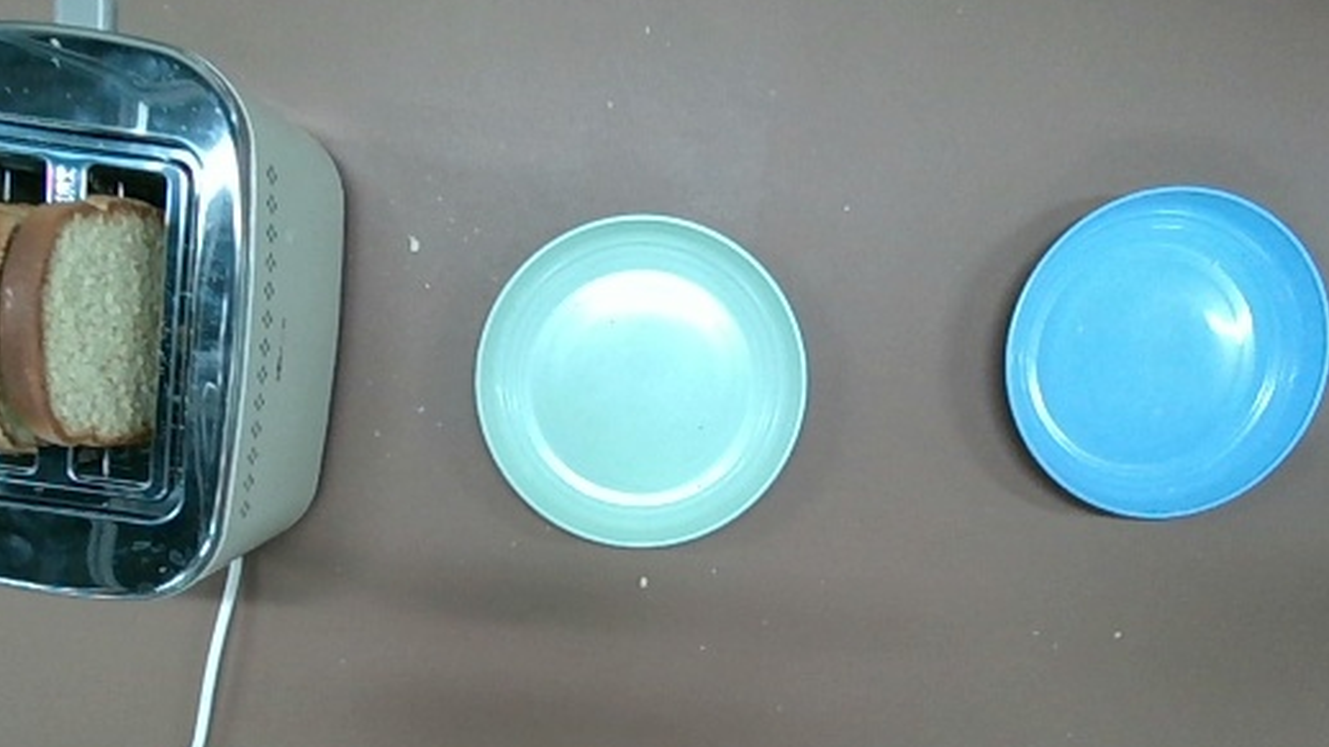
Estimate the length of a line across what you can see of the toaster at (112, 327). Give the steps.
Actual size ≈ 24.5 cm
Edges: (100, 593), (127, 37)
Apparent size = √((127 - 100)² + (593 - 37)²) = 557 px
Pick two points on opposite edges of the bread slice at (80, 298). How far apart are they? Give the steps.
Actual size ≈ 10.1 cm
Edges: (80, 201), (80, 445)
Apparent size = 445 - 201 = 244 px
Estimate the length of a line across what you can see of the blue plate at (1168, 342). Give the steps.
Actual size ≈ 19.7 cm
Edges: (1168, 188), (1168, 517)
Apparent size = 517 - 188 = 329 px
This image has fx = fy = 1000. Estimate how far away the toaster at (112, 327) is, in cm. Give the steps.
Depth = focal length · actual size / apparent size = 1000 · 24.5 / 557 = 44.0 cm
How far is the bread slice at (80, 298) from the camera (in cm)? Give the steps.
Depth = focal length · actual size / apparent size = 1000 · 10.1 / 244 = 41.4 cm
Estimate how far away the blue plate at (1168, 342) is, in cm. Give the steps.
Depth = focal length · actual size / apparent size = 1000 · 19.7 / 329 = 59.9 cm
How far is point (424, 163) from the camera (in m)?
0.599
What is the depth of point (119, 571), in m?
0.457
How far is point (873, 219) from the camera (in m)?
0.605
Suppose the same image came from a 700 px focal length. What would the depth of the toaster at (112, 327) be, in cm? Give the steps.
Depth = focal length · actual size / apparent size = 700 · 24.5 / 557 = 30.8 cm
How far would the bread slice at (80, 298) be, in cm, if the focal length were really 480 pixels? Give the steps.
Depth = focal length · actual size / apparent size = 480 · 10.1 / 244 = 19.9 cm
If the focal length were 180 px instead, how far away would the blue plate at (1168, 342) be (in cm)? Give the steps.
Depth = focal length · actual size / apparent size = 180 · 19.7 / 329 = 10.8 cm
